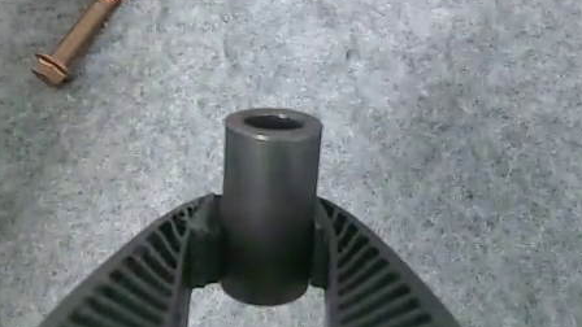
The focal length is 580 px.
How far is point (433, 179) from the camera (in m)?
0.245
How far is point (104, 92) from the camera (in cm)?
28.1
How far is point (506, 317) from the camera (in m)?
0.223
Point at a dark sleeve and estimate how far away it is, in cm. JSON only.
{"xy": [272, 188], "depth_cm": 11.4}
